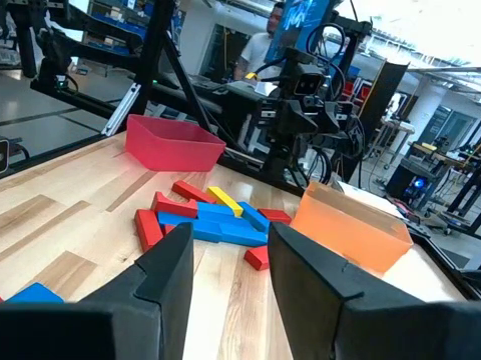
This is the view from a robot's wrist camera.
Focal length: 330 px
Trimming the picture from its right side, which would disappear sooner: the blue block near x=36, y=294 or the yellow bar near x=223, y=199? the yellow bar
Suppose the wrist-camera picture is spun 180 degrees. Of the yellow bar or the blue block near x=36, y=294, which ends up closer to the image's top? the blue block
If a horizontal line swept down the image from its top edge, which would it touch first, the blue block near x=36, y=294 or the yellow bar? the yellow bar
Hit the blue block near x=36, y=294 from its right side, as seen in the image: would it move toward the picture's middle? no
